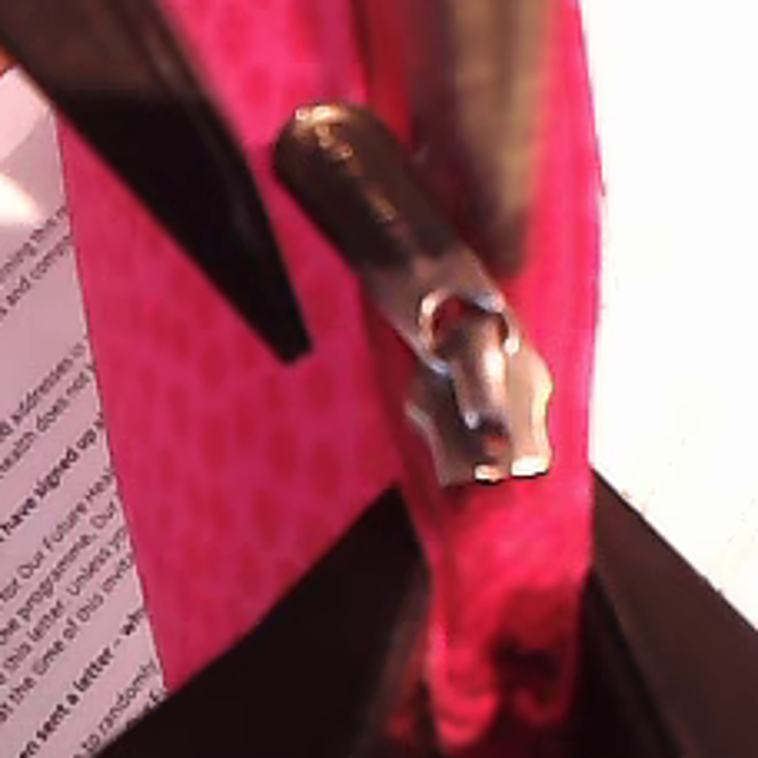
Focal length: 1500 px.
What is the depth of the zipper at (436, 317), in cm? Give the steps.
Real span ≈ 3.1 cm
Edge pixels: (322, 104), (521, 476)
Span in pixels = √((521 − 322)² + (476 − 104)²) = 422 px
Depth = focal length × real span ÷ span in pixels = 1500 × 3.1 ÷ 422 = 11.0 cm
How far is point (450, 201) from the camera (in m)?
0.11
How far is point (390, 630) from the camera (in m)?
0.10
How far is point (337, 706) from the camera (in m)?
0.09
